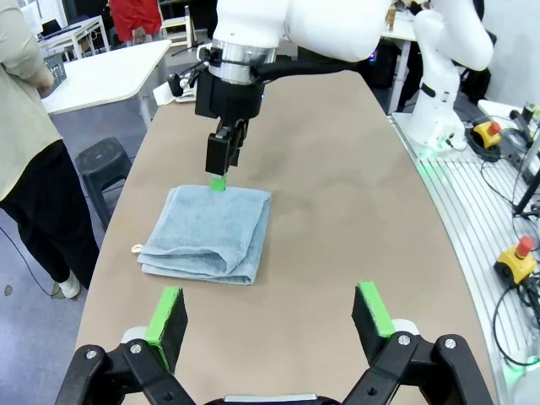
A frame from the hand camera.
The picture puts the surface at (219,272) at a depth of 0.435 metres.
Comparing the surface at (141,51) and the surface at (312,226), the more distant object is the surface at (141,51).
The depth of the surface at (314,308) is 0.401 metres.
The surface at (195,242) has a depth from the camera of 0.479 metres.
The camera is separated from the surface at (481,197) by 0.718 metres.
